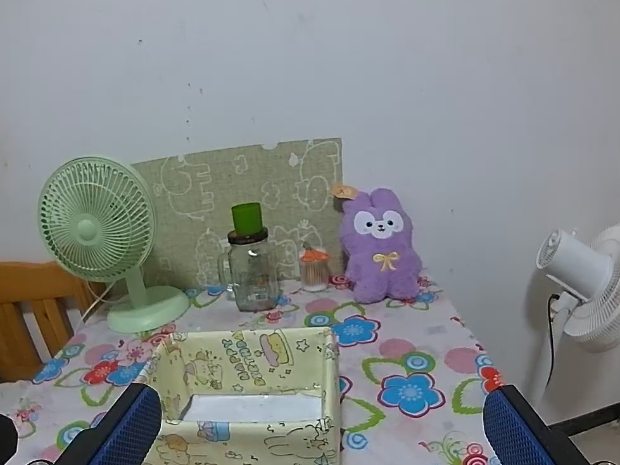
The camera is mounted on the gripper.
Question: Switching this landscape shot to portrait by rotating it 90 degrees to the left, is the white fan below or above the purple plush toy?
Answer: above

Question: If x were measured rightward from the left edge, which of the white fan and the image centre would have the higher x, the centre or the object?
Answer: the object

